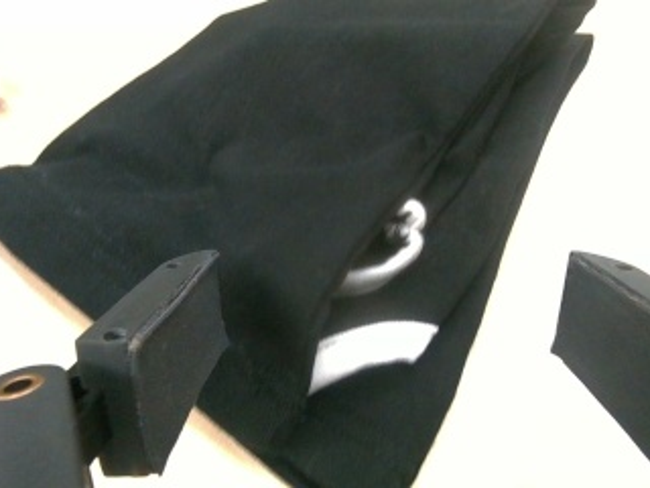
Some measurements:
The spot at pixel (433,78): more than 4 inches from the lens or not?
yep

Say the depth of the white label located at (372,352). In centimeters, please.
12.1

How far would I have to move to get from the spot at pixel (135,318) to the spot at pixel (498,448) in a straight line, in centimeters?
9.6

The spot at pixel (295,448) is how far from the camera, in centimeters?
9.7

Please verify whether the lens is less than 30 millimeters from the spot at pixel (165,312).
nope

